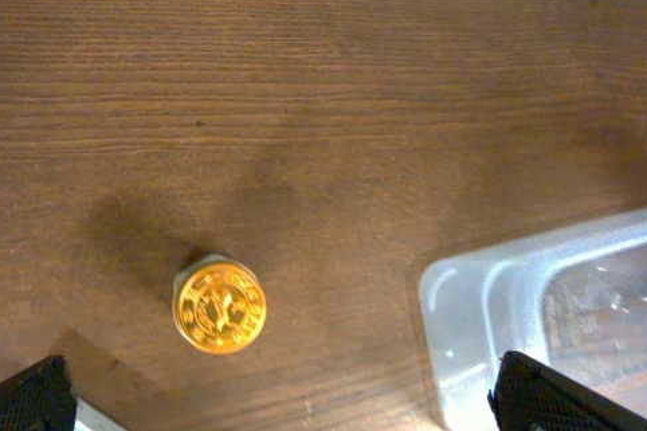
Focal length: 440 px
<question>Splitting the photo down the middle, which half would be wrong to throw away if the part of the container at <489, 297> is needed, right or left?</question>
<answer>Right.</answer>
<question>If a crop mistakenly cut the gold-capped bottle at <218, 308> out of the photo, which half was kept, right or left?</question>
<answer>Right.</answer>
